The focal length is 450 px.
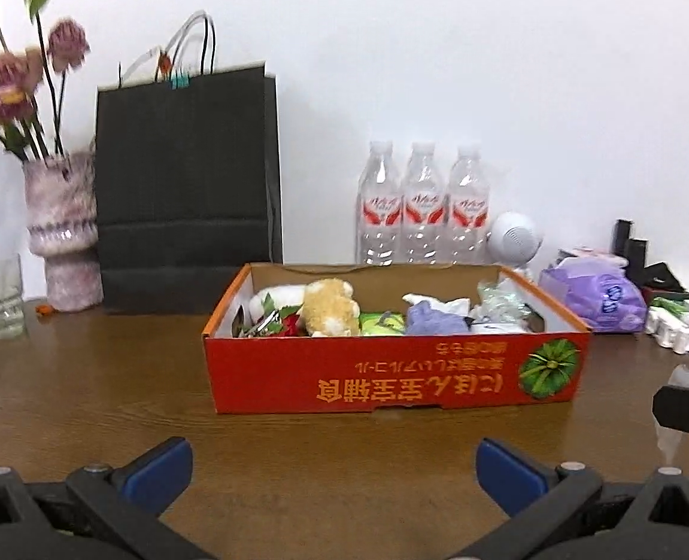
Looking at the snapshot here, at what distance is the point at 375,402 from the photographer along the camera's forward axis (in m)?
0.35

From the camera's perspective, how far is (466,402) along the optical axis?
1.158 ft

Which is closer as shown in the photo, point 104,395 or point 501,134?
point 104,395

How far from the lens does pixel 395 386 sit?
342mm

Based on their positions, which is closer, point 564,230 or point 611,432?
point 611,432

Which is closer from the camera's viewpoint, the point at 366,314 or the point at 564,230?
the point at 366,314

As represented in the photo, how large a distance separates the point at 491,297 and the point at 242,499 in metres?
0.33

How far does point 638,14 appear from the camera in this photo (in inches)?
22.04

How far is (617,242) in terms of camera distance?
0.66 m

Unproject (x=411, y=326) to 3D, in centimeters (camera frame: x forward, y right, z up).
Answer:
(42.2, 6.4, -4.4)

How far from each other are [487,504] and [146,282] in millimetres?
504

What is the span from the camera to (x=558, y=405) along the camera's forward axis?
355mm

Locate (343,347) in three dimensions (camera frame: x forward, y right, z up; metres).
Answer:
(0.328, -0.001, -0.050)

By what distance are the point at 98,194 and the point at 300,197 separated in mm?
294

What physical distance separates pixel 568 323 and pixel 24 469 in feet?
1.57

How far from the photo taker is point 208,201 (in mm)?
544

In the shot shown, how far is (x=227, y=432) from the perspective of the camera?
1.057ft

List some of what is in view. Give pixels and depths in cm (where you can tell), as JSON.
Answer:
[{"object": "black paper bag", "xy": [185, 191], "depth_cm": 54.2}, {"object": "glass", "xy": [0, 297]}, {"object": "plush toy", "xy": [328, 305], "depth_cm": 45.9}, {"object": "red cardboard box", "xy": [397, 376], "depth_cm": 33.9}, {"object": "purple cloth", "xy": [434, 317], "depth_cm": 42.1}]
